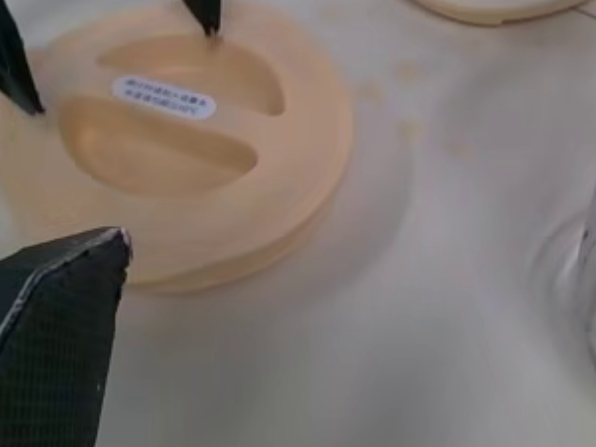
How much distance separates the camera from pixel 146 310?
26.0cm

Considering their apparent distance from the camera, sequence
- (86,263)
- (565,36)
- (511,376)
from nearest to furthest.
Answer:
(86,263)
(511,376)
(565,36)

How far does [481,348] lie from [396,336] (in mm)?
28

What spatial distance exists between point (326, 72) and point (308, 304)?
103 millimetres

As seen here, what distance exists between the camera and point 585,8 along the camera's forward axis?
36.3 centimetres

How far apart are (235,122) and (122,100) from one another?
0.043 metres

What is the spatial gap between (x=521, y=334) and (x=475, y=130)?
0.092 m

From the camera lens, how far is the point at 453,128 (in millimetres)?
314

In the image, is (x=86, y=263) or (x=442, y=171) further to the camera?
(x=442, y=171)

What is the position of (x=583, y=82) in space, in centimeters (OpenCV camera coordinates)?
(12.3, -6.1, 33.3)

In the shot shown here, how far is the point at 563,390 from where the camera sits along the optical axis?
0.249 metres

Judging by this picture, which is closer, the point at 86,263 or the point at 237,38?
the point at 86,263

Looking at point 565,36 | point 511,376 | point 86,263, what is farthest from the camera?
point 565,36

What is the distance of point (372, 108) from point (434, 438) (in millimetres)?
138

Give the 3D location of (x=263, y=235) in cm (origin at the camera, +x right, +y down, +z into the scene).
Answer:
(-1.2, 0.4, 27.3)

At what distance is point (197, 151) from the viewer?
0.291m

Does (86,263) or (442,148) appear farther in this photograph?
(442,148)

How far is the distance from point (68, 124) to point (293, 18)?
115 millimetres

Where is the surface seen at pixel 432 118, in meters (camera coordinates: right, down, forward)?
(0.055, -0.043, 0.317)

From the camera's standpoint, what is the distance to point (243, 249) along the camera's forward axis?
270mm

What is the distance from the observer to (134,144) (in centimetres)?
29.1

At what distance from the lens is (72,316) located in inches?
3.24

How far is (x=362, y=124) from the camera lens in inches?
12.31
